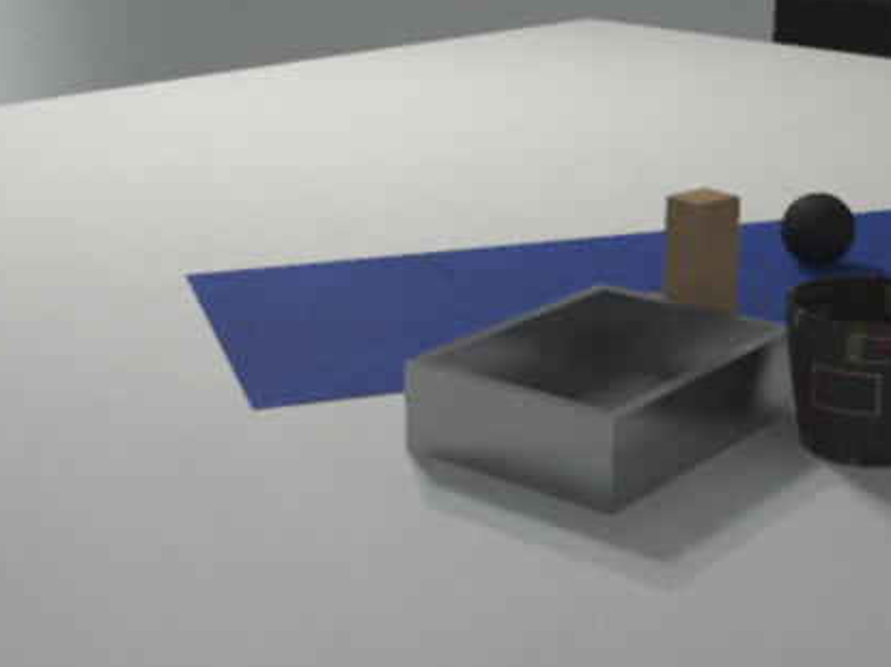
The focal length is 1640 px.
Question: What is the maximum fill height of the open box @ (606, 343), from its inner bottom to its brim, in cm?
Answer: 3.3

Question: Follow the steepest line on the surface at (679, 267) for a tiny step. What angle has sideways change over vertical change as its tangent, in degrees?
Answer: 0

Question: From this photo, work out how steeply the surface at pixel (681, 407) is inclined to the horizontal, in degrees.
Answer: 90

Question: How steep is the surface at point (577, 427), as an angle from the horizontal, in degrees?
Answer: 90

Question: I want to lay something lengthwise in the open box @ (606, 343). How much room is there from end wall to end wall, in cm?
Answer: 12.7

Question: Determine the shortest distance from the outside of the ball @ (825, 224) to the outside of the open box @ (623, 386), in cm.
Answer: 19.1

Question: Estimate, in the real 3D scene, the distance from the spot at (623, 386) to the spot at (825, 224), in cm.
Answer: 23.5

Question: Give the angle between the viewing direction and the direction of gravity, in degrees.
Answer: 71

